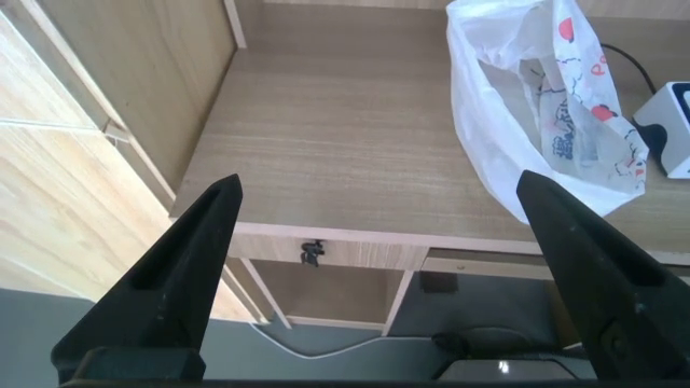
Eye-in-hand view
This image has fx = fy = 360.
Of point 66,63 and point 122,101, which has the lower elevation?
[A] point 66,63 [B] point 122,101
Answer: [B]
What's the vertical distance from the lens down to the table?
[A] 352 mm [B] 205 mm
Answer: [A]
